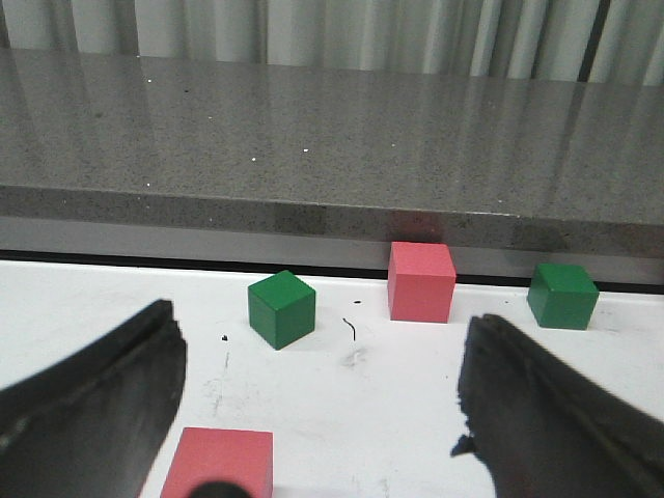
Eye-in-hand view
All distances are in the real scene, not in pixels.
What is the distance between the point at (530,46) and the point at (6,52), measured point to point?
109.0 cm
What is the distance between the point at (432,171) and the point at (325,72), measured point to point?
50.2 cm
What is the distance between the point at (349,35) and the point at (435,130), measured point to point?
42.2 cm
What's the camera depth reading for the point at (417,68)?
111.3 cm
is the point at (530,46) closer than 200 cm to the camera
(Y/N)
Y
Looking at this photo, what's the depth of the point at (325,72)?
104.8 cm
The point at (6,52) is how far from the camera?
105.5 cm
